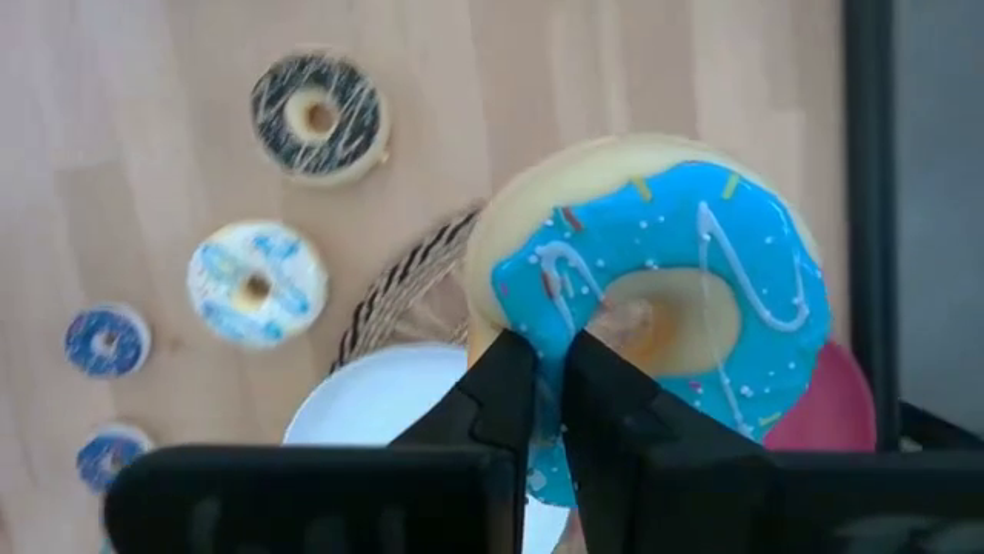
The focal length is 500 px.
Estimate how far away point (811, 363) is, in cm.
10.3
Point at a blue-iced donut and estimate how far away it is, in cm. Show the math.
Pixel: (108, 336)
Endpoints: (107, 305), (107, 377)
Size in the image = 377 - 305 = 72 px
True size ~ 4.7 cm
Depth = focal length * true size / size in the image = 500 * 4.7 / 72 = 32.6 cm
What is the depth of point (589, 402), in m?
0.08
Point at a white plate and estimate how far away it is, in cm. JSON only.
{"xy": [377, 394], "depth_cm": 32.5}
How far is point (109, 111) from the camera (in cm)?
31.3
